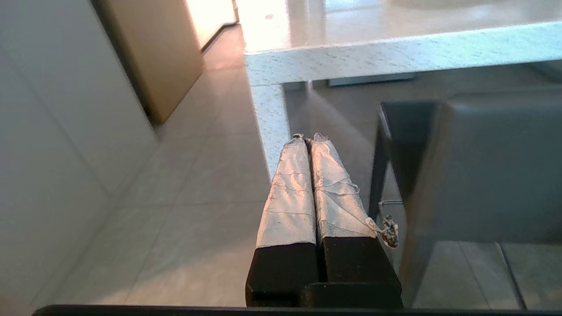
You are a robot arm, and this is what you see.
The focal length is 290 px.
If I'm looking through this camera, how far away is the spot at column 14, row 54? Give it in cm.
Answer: approx. 105.0 cm
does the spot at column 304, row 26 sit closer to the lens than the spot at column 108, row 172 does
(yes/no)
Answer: yes
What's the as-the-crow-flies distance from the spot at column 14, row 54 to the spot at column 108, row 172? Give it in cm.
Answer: approx. 61.5 cm
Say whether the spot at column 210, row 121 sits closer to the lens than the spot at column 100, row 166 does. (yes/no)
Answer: no
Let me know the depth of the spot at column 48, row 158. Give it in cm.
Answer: approx. 114.3 cm
